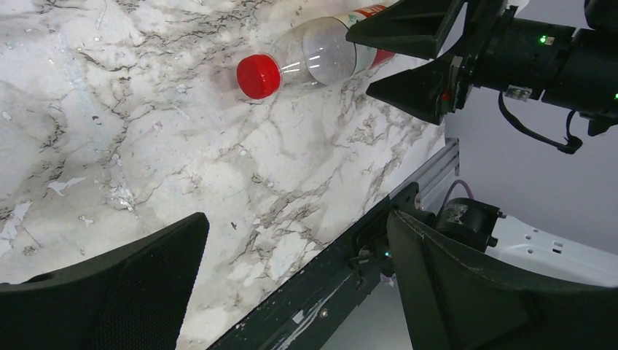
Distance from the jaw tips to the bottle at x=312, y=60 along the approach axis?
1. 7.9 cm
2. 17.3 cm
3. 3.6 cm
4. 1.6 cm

2

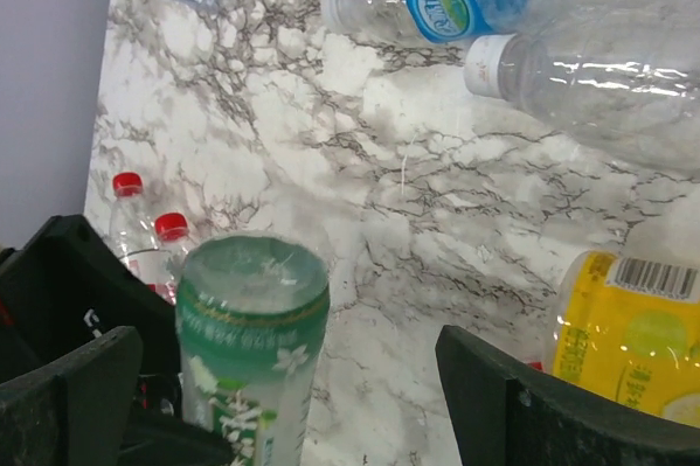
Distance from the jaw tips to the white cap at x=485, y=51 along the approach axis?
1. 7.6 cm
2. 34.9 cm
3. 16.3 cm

3

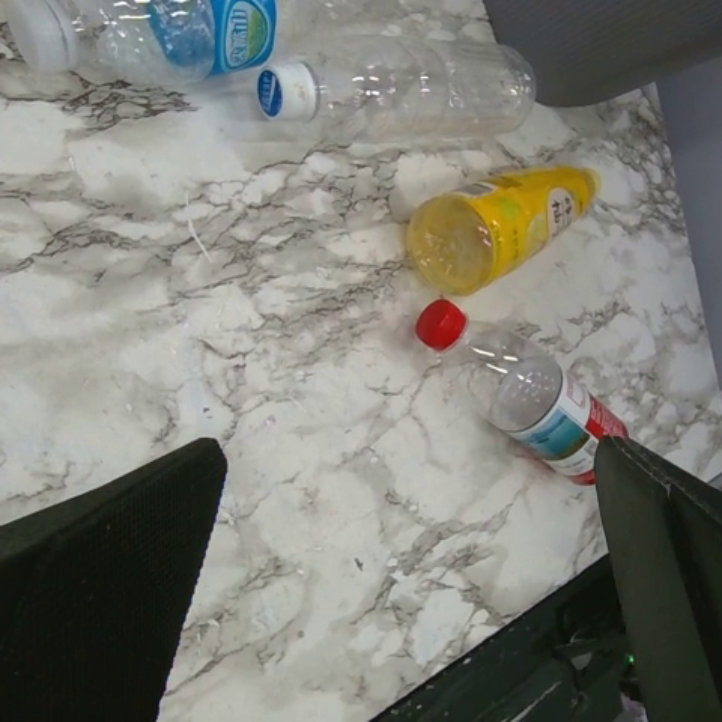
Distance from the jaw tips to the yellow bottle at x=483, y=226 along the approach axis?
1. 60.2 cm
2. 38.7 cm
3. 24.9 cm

3

